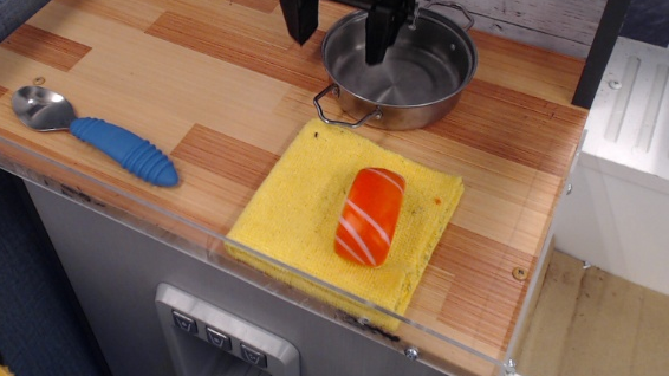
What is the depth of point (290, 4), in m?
0.47
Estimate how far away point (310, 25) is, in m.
0.50
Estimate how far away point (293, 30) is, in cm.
48.5
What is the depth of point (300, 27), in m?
0.48
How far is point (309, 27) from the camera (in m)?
0.50
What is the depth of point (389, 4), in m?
0.44
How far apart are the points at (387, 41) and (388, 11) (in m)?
0.03
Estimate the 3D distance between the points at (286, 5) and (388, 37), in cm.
7.1
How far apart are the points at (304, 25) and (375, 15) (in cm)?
6.4
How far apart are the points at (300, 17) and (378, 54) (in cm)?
5.9
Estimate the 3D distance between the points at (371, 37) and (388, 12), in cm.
2.5
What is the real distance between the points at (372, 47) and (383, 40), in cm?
1.1
